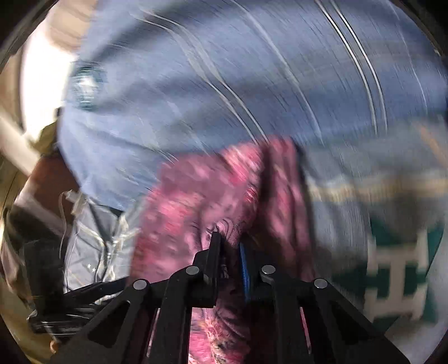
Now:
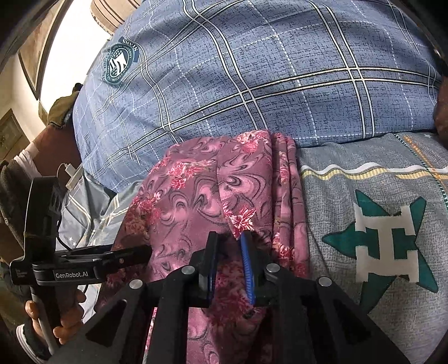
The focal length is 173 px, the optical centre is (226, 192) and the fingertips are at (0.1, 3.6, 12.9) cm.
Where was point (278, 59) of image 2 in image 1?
[263, 50]
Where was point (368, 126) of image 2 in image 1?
[377, 114]
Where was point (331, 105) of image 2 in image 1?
[331, 92]
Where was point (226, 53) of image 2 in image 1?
[198, 55]
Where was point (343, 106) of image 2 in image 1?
[347, 92]
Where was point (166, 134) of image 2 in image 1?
[154, 153]
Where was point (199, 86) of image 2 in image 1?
[176, 97]
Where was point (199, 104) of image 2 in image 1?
[180, 116]
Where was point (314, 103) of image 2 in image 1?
[311, 93]
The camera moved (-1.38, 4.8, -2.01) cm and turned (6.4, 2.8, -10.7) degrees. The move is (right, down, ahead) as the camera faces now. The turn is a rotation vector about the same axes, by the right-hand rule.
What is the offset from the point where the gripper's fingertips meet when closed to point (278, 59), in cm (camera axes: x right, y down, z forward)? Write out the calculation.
Same point in image 1: (263, 50)
Lens distortion: too large to triangulate
Estimated depth ≈ 16.7 cm
Right of the camera ≈ 6.8 cm
Down from the camera ≈ -17.2 cm
From the fingertips = (right, down, depth) − fingertips = (6.8, -17.2, 16.7) − (0.1, 3.6, 12.9) = (6.7, -20.8, 3.8) cm
Between the fingers? no
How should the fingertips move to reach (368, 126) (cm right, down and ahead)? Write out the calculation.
Same point in image 1: (377, 114)
Lens distortion: too large to triangulate
Estimated depth ≈ 15.9 cm
Right of the camera ≈ 18.9 cm
Down from the camera ≈ -8.7 cm
From the fingertips = (right, down, depth) − fingertips = (18.9, -8.7, 15.9) − (0.1, 3.6, 12.9) = (18.8, -12.3, 3.0) cm
Between the fingers? no
